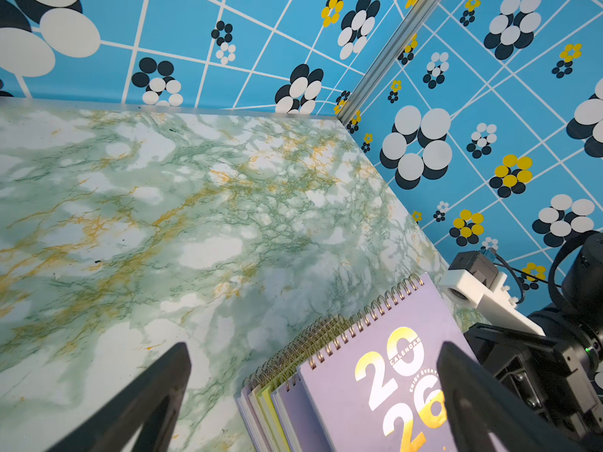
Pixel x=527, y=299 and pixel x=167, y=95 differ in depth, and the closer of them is pixel x=167, y=95.
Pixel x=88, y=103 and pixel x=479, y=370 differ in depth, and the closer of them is pixel x=479, y=370.
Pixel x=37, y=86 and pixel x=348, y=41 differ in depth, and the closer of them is pixel x=37, y=86.
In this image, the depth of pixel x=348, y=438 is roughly 20.6 centimetres.
